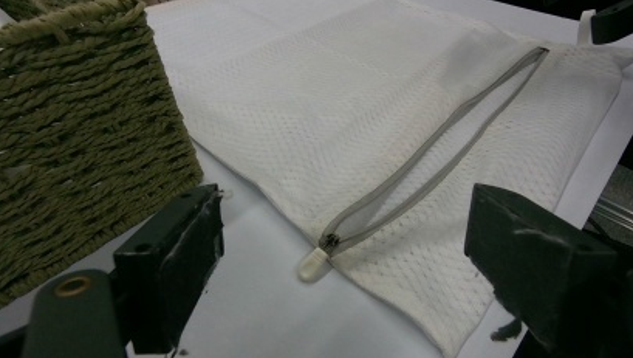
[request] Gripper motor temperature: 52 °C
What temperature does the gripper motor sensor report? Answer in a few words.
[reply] 52 °C
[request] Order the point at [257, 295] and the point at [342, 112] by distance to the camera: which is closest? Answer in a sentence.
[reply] Looking at the point at [257, 295] and the point at [342, 112], the camera sits closer to the point at [257, 295].
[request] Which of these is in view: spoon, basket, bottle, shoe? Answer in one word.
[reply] Basket
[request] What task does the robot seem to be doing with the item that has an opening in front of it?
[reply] handling the bag's zipper
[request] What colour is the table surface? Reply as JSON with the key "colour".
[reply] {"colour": "white"}
